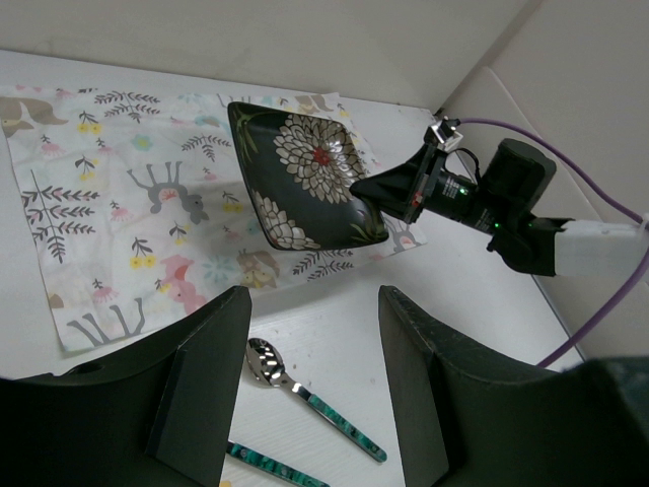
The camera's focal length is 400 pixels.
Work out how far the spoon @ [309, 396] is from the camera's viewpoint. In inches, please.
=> It's about 17.6 inches away.
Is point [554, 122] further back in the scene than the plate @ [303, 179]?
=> Yes.
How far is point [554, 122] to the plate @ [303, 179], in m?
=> 0.598 meters or so.
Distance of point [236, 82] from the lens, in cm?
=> It's 68.0 centimeters away.
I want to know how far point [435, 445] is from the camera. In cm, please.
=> 7.4 centimeters, roughly.
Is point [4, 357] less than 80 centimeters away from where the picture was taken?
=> Yes.
